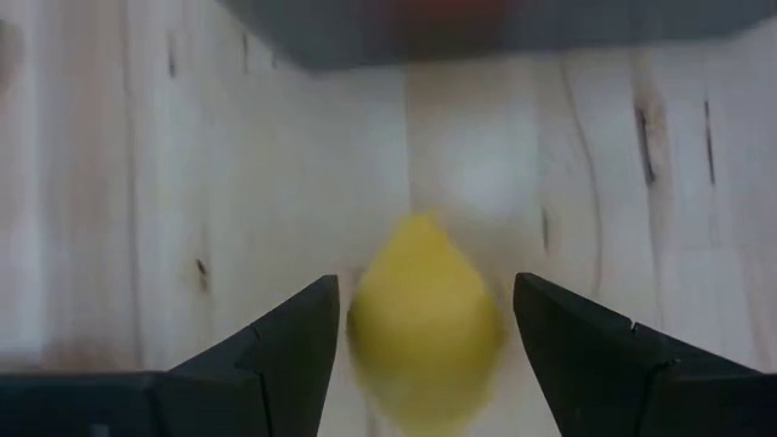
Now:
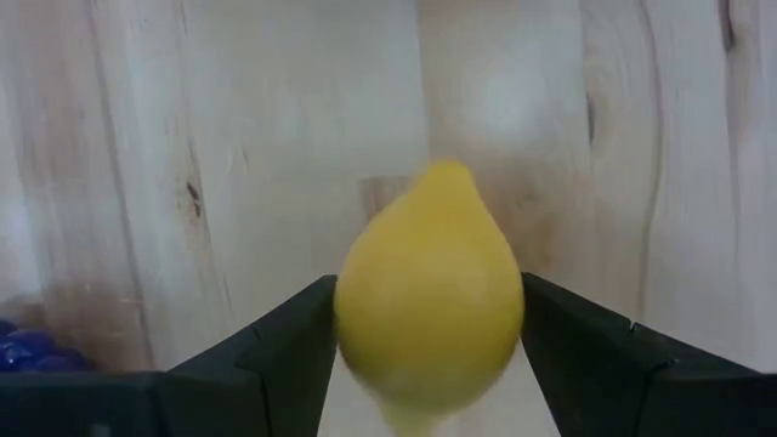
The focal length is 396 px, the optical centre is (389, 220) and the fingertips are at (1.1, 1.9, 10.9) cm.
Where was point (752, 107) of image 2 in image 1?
[668, 228]
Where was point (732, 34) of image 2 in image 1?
[651, 172]
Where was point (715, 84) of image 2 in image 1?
[640, 208]
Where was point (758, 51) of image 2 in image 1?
[671, 187]
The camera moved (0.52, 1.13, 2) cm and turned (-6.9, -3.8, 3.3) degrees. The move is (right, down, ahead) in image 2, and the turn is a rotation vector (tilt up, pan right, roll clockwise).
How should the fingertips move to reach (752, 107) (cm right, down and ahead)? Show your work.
In image 1: (668, 228)
Lens distortion: small
Corrected for the turn = (668, 228) rotated by (6.9, 3.8, -3.3) degrees = (710, 161)
Disparity in y = 161 - 107 = 54 px
Pixels from centre = 161 - 220 = -59 px
Depth = (focal length * move down - pixels from centre * move ahead) / disparity = (396 * 1.13 - (-59) * 2) / 54 = (447.48 - (-118)) / 54 = 565.48 / 54 = 10.5 cm
Right of the camera = (x - centre x) * depth / focal length = (752 - 389) * 10.5 / 396 = 9.6 cm
Down from the camera = (y - centre y) * depth / focal length = (107 - 220) * 10.5 / 396 = -3.0 cm
Offset = (right, down, depth) - fingertips = (9.6, -3.0, 10.5) - (1.1, 1.9, 10.9) = (8.5, -4.9, -0.4) cm
Between the fingers? no
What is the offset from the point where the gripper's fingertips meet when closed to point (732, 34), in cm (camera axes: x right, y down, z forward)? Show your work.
In image 1: (651, 172)
Lens distortion: small
Corrected for the turn = (651, 172) rotated by (6.9, 3.8, -3.3) degrees = (693, 102)
Disparity in y = 102 - 34 = 68 px
Pixels from centre = 102 - 220 = -118 px
Depth = (focal length * move down - pixels from centre * move ahead) / disparity = (396 * 1.13 - (-118) * 2) / 68 = (447.48 - (-236)) / 68 = 683.48 / 68 = 10.1 cm
Right of the camera: about 8.9 cm
Down from the camera: about -4.8 cm
Offset = (right, down, depth) - fingertips = (8.9, -4.8, 10.1) - (1.1, 1.9, 10.9) = (7.8, -6.7, -0.8) cm
Between the fingers? no
